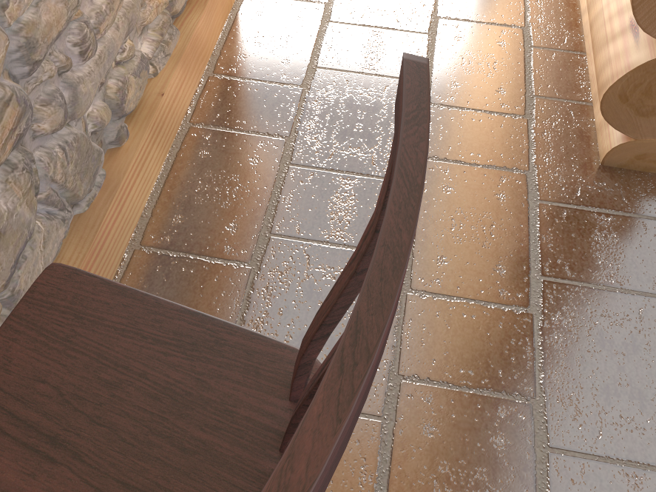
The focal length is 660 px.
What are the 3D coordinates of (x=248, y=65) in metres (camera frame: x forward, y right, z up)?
(2.48, -0.30, 0.69)

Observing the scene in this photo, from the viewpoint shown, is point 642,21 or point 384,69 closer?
point 642,21

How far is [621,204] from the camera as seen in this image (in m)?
2.14

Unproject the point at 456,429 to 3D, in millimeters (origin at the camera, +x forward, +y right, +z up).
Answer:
(1668, 323, -461)

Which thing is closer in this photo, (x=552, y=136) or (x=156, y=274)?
(x=156, y=274)

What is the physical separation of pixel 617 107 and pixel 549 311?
684 millimetres

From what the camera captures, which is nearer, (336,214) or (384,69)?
(336,214)

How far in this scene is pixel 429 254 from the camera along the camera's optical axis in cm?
199

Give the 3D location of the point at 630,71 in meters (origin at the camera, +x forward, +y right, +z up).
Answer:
(1.94, 0.89, 0.51)

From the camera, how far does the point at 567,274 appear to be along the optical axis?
1968mm

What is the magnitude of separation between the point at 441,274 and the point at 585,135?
834mm

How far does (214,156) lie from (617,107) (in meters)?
1.29

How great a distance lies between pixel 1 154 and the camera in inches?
51.5

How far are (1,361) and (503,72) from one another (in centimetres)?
218

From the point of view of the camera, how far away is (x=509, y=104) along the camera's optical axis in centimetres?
241

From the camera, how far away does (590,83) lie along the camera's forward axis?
2.49 meters

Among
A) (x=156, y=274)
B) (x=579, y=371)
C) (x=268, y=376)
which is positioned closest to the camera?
(x=268, y=376)

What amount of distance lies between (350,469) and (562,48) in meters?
1.89

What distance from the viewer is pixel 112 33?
1.75 m

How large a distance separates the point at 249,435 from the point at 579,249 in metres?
1.54

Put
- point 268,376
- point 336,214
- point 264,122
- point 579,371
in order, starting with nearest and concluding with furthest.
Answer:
point 268,376
point 579,371
point 336,214
point 264,122

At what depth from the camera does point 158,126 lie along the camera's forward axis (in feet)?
6.77

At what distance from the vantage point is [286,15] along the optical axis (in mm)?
2685
